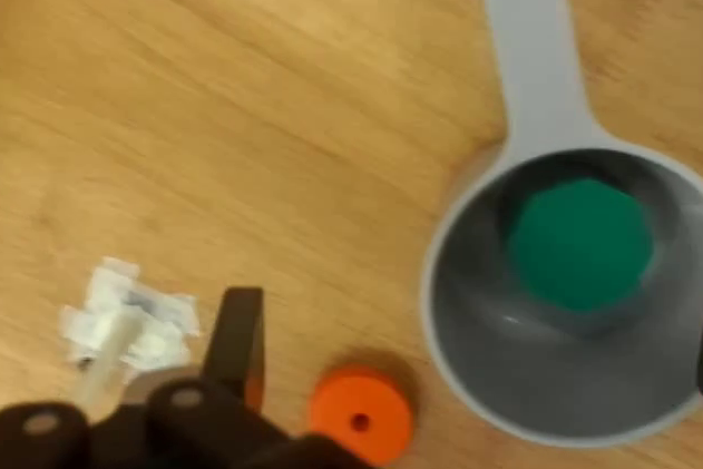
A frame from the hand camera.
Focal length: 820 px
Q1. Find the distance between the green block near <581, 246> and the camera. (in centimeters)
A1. ~23.5cm

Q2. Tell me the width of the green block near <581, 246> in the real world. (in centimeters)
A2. ~4.2cm

